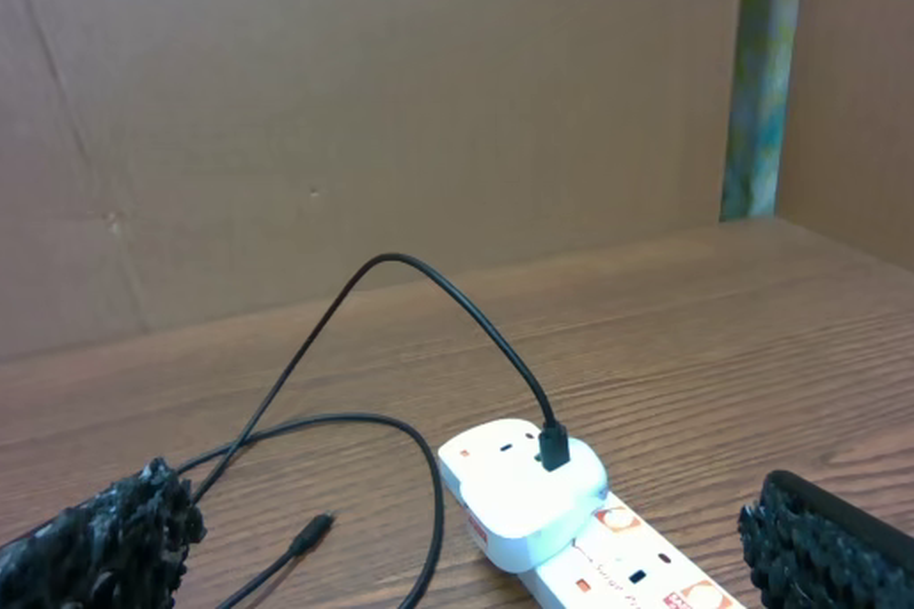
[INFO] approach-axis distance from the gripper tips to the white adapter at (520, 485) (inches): 5
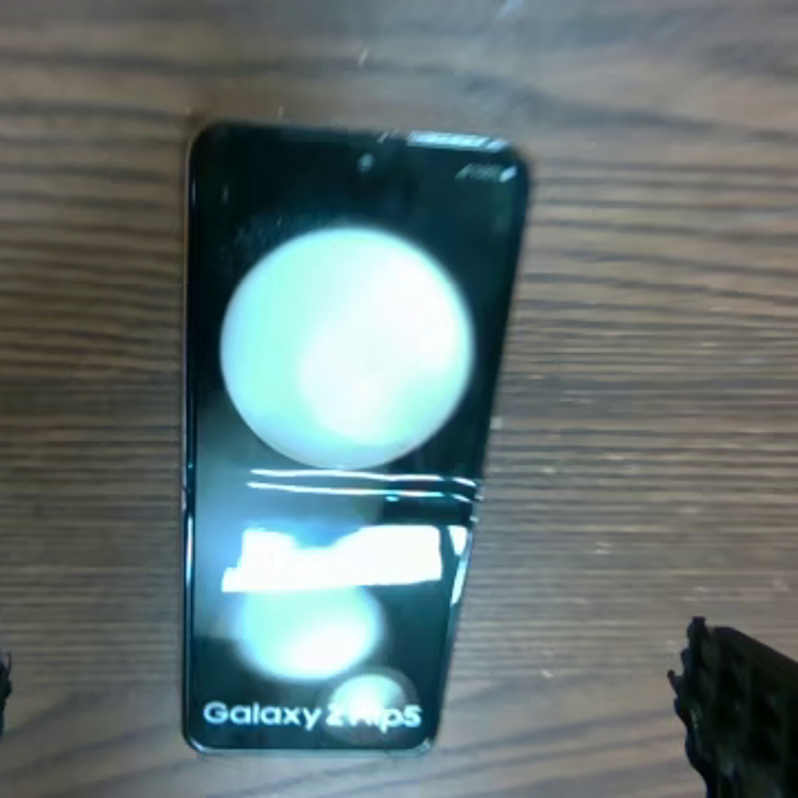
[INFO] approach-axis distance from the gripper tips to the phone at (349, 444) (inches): 3
